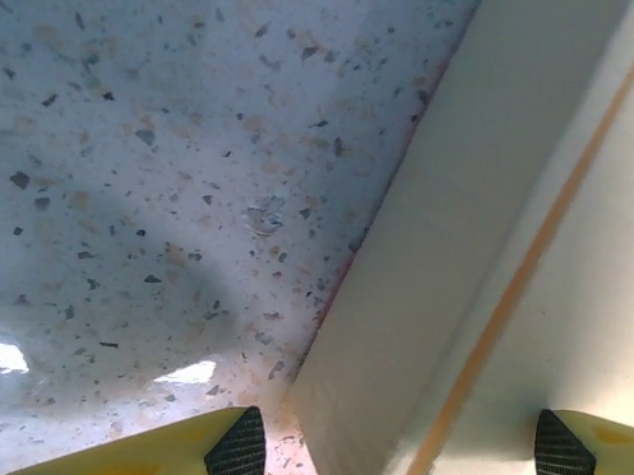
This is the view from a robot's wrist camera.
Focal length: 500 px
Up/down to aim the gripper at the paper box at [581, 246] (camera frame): up
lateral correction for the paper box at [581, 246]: right by 2.9 centimeters
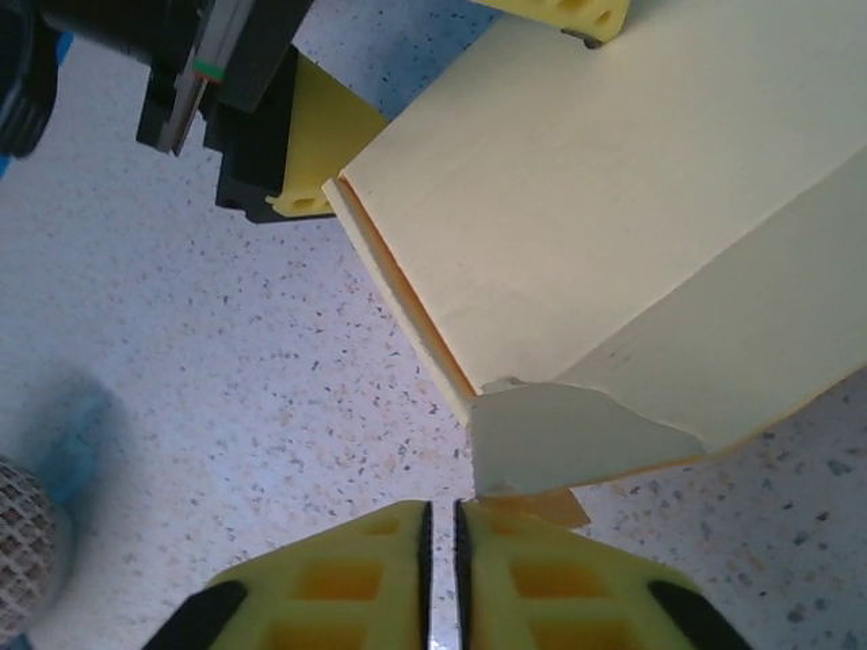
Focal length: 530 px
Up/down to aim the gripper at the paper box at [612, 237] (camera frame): up
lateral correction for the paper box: right by 3.9 centimeters
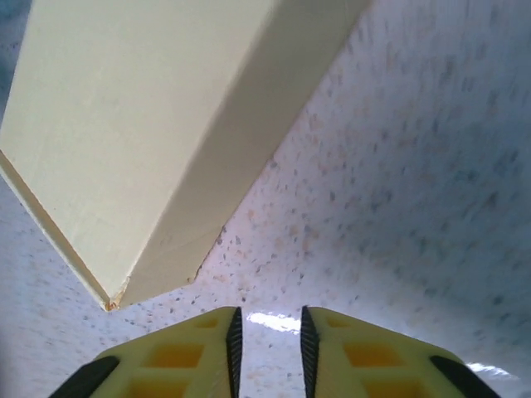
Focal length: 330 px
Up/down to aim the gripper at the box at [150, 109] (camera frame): up
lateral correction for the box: left by 3.7 centimeters
